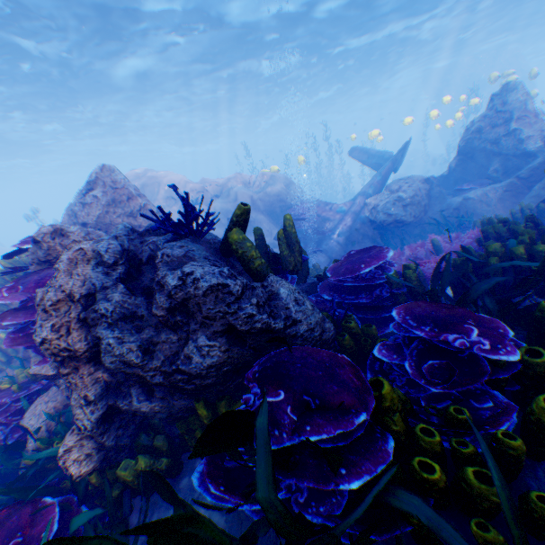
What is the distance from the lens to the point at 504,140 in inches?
396

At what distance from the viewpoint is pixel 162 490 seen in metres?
1.75

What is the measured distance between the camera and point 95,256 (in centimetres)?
271

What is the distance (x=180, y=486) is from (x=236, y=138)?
60.7m

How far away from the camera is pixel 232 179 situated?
51.5 feet

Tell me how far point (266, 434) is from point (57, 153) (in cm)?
5074

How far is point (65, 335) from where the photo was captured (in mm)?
2446

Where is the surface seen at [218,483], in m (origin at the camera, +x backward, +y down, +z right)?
(-1.89, 1.40, -0.36)

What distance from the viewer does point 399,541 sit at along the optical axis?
4.84 feet

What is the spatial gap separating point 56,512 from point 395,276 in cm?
424

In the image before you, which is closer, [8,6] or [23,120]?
[8,6]

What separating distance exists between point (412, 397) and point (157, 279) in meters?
2.24

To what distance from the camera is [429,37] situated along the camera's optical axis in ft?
84.8

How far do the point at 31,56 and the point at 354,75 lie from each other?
29.3 m

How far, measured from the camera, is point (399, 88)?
43.3 m

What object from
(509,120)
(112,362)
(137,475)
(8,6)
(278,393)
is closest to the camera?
(278,393)

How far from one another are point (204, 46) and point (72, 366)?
2314cm

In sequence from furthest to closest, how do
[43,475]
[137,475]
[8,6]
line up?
[8,6] > [43,475] > [137,475]

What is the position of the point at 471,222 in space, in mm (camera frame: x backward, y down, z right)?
(-9357, -1613, 6455)

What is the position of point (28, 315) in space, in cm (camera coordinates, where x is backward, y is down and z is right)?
(-320, 48, -272)

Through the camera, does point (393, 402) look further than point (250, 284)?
No

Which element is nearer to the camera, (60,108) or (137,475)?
(137,475)

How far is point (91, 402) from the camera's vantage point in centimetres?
256
